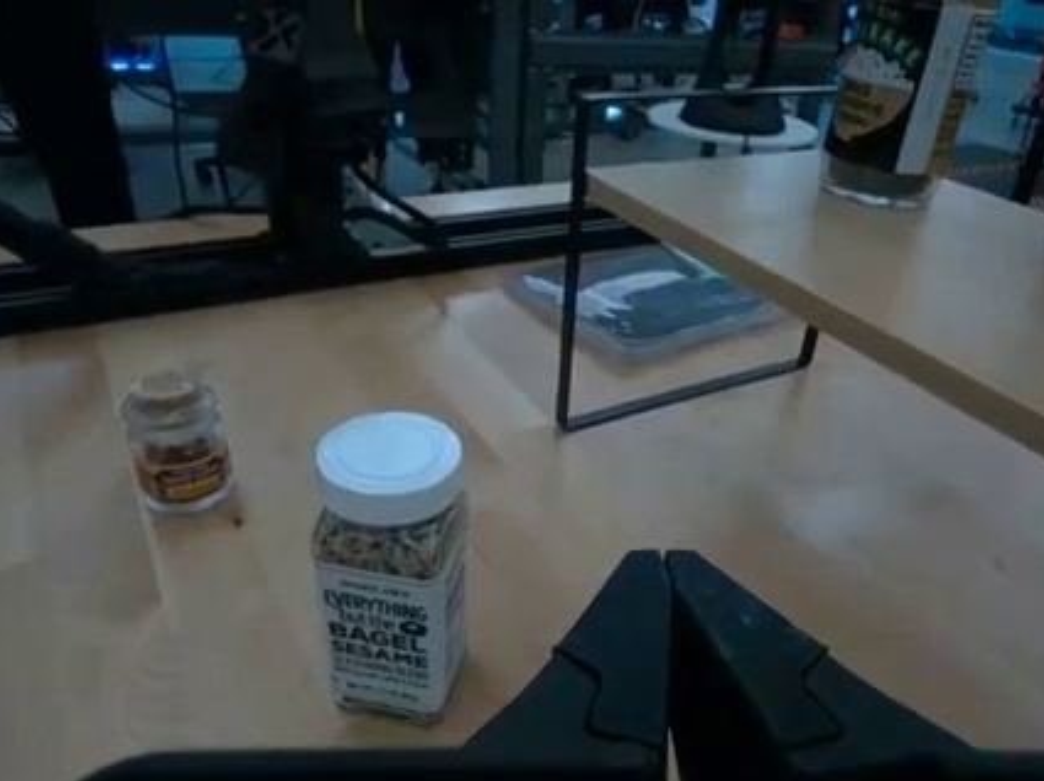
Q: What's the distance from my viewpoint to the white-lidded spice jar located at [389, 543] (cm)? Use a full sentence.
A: The white-lidded spice jar located at [389, 543] has a depth from the camera of 24.3cm.
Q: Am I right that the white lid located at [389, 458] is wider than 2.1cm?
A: Yes
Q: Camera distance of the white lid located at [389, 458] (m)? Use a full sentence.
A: The white lid located at [389, 458] appears at a camera distance of 0.245m.
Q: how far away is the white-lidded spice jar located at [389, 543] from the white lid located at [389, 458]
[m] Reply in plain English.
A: Straight-line distance, the white lid located at [389, 458] to the white-lidded spice jar located at [389, 543]: 0.026m.
